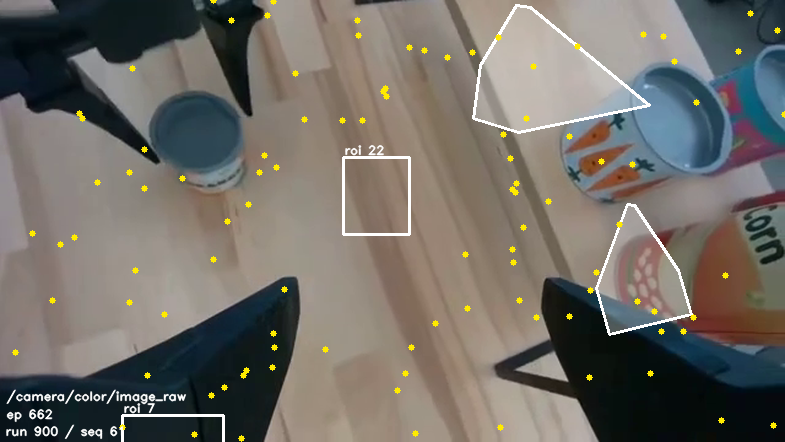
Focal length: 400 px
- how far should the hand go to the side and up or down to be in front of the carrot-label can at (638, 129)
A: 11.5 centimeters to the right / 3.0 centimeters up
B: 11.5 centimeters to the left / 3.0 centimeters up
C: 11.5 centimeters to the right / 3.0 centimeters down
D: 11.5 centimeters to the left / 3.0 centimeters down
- A
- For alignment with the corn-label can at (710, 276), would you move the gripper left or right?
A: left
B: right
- B
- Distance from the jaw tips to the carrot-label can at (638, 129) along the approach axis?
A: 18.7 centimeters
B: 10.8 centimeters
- B
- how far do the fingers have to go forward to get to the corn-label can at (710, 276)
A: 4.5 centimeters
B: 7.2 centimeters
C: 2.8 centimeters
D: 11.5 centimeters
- B
